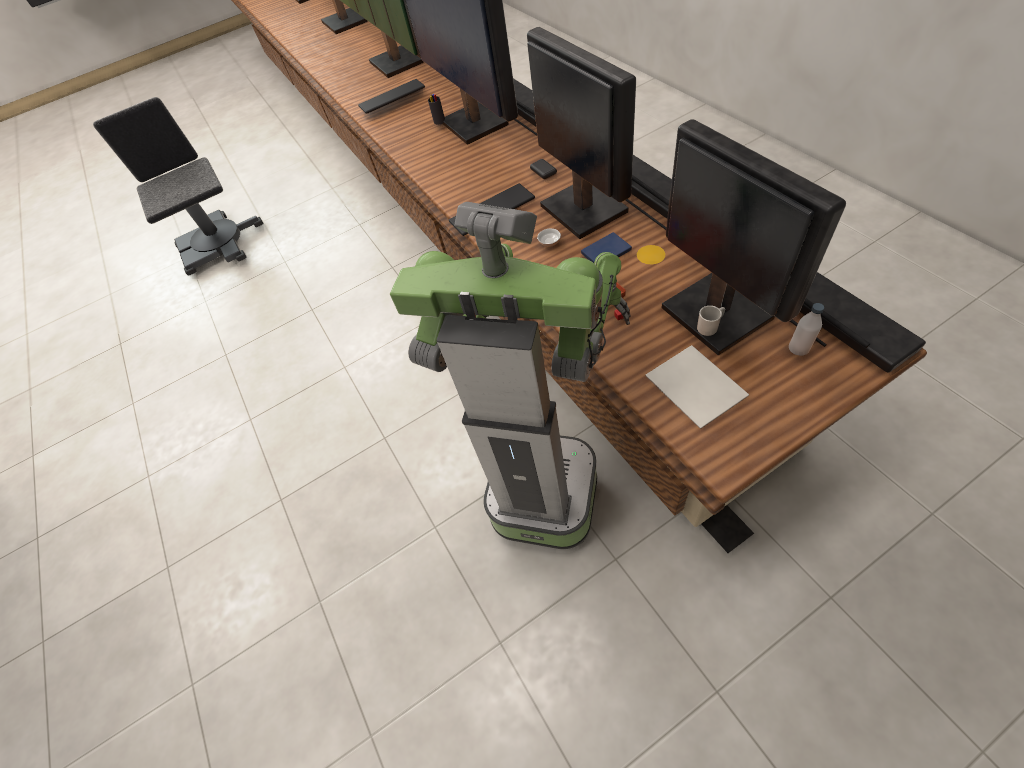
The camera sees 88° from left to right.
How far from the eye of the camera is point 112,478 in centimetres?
296.9

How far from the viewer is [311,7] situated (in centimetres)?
453.5

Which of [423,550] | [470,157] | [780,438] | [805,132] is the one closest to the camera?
[780,438]

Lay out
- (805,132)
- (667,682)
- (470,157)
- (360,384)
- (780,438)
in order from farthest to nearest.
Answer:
(805,132), (360,384), (470,157), (667,682), (780,438)

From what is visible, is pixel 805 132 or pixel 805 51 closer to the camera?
pixel 805 51

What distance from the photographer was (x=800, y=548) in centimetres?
224.9

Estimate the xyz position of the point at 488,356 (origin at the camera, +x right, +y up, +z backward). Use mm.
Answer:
(-60, 70, -1355)

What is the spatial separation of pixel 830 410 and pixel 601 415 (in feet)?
3.063

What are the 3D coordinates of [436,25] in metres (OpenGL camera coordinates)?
(-0.385, 1.827, -2.720)

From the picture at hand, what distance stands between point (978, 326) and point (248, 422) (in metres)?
3.942

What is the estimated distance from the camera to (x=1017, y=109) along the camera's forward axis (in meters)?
2.598

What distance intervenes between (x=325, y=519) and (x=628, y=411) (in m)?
1.627

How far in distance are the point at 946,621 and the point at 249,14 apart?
641.3 cm

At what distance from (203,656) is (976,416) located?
365.7 cm

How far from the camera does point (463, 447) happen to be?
276.0 cm

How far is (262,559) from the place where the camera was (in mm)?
2568

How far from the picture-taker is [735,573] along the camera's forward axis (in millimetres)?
2230

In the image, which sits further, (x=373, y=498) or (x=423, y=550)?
(x=373, y=498)

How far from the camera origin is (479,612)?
7.505 feet

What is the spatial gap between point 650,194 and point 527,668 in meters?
2.107

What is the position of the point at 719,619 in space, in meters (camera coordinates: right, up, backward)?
(0.832, -0.945, -2.141)

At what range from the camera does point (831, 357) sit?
6.157ft

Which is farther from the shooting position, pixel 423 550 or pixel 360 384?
pixel 360 384
